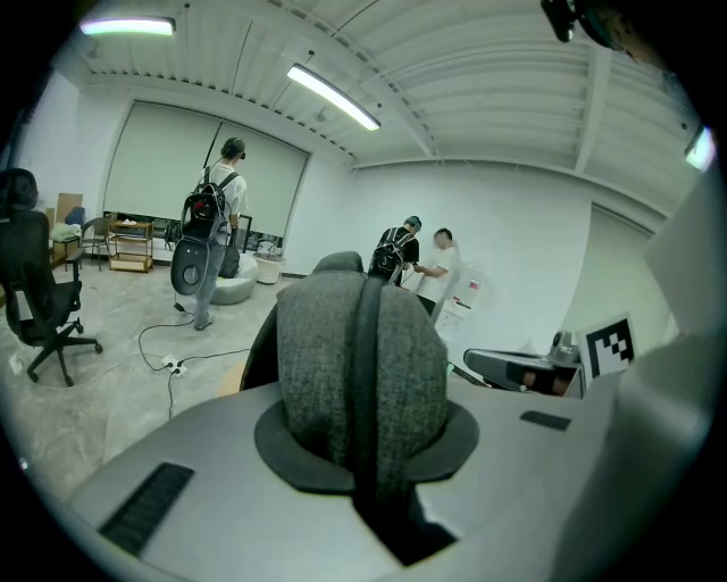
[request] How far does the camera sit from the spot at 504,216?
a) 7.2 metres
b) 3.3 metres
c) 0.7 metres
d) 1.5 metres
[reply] d
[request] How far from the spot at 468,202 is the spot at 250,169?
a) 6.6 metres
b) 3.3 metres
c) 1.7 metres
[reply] b
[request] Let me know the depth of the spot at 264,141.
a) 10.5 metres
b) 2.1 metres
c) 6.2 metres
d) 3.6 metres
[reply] b
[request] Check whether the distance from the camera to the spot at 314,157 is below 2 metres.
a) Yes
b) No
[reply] b
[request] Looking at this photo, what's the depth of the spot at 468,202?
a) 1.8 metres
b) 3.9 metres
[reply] a
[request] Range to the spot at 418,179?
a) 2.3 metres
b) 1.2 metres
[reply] a
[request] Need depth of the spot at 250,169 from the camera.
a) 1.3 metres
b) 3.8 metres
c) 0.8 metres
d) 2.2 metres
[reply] d
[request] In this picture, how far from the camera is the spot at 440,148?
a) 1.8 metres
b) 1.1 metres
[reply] a
